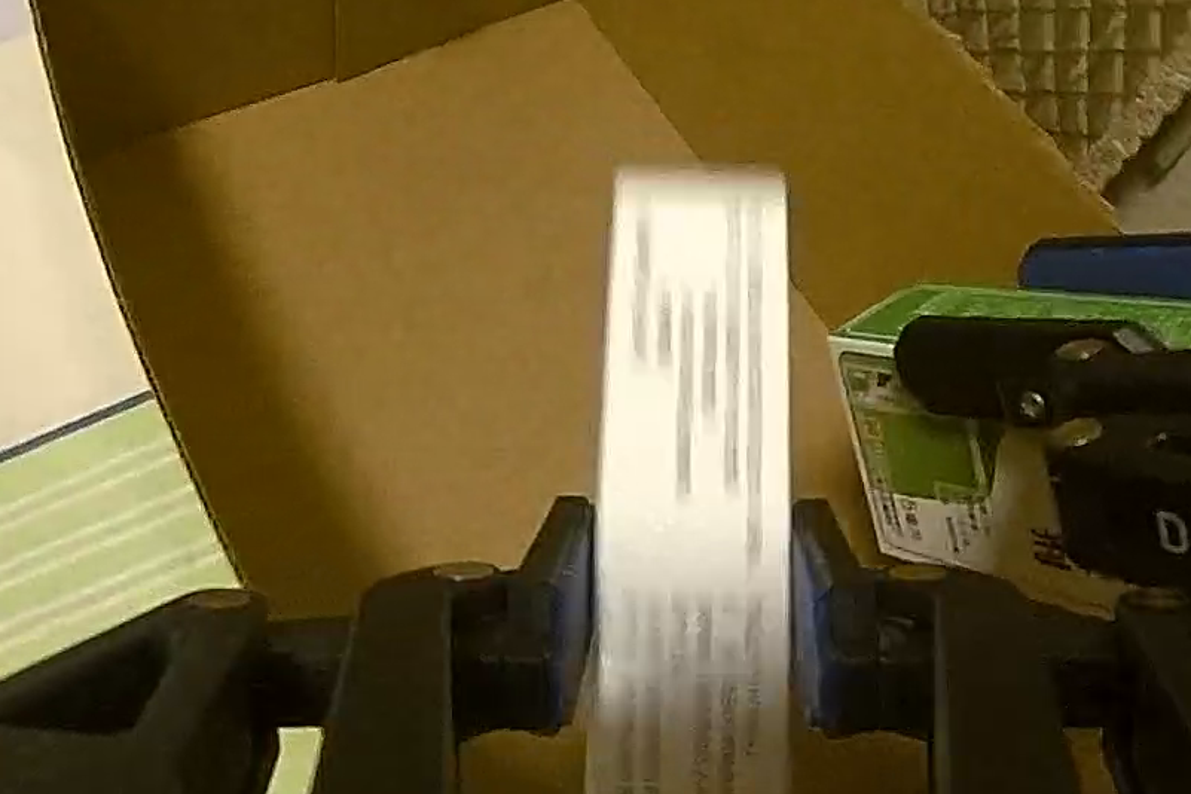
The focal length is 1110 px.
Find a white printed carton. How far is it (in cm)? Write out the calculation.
Position in the image: (695, 376)
Endpoints: (595, 498), (791, 498)
Size in the image = 791 - 595 = 196 px
Physical size ≈ 2.6 cm
Depth = focal length * physical size / size in the image = 1110 * 2.6 / 196 = 14.7 cm
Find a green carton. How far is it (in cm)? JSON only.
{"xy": [918, 481], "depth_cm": 21.7}
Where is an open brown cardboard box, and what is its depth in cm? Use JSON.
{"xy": [115, 139], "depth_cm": 34.6}
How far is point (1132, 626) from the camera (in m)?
0.089
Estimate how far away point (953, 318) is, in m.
0.196
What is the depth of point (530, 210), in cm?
38.3
